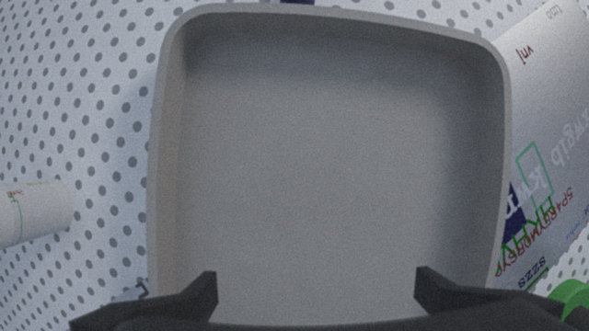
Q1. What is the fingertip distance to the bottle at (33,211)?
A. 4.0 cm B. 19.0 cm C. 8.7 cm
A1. B

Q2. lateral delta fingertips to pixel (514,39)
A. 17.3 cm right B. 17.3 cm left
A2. A

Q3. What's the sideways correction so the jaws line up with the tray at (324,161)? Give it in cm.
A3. 0.8 cm right

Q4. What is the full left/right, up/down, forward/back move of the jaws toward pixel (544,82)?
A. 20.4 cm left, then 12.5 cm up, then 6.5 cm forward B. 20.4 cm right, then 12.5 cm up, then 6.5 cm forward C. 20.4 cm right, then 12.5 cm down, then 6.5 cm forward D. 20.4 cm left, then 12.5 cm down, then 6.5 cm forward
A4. B

